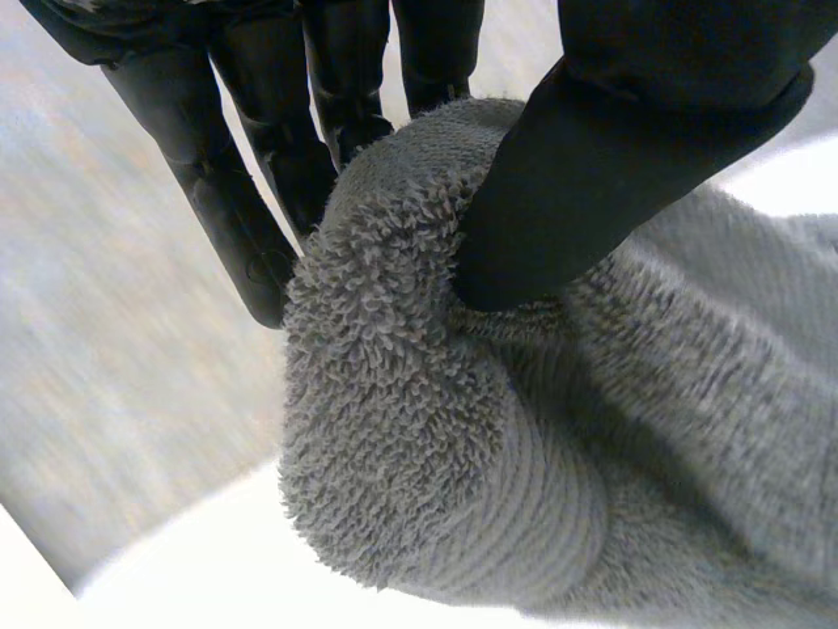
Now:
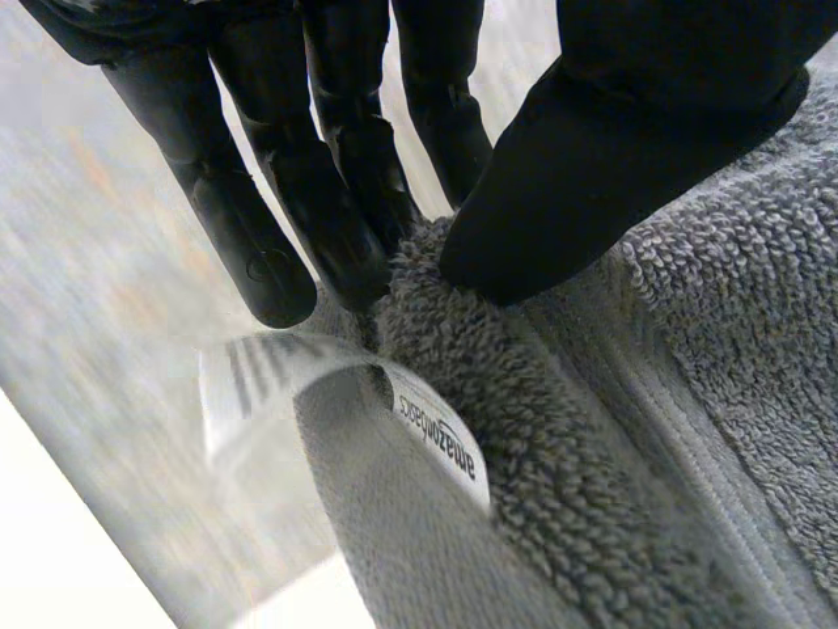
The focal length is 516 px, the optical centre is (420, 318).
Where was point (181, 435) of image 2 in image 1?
[56, 348]
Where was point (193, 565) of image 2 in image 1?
[68, 493]
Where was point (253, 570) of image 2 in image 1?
[138, 500]
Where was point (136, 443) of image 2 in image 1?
[2, 354]
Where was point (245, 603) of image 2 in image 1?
[128, 536]
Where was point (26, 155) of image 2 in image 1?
out of view
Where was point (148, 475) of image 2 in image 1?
[16, 390]
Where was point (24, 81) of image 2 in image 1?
out of view
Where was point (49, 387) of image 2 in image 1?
out of view
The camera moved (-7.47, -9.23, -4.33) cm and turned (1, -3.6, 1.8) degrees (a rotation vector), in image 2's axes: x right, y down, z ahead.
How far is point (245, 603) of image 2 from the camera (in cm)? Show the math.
Same point in image 1: (128, 536)
Lens distortion: small
Without the rotation = (128, 536) rotated by (-1, 3.6, -1.8) degrees = (174, 548)
Shift in x = 174 - 245 = -71 px
Pixels from centre = 174 - 420 = -246 px
Depth = (focal length * move right - pixels from centre * move ahead) / shift = (516 * (-7.47) - (-246) * (-4.33)) / (-71) = (-3854.52 - 1065.18) / (-71) = -4919.7 / (-71) = 69.3 cm
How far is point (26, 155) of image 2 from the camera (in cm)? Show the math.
Same point in image 1: out of view, so can't triangulate
Depth ≈ 59.5 cm
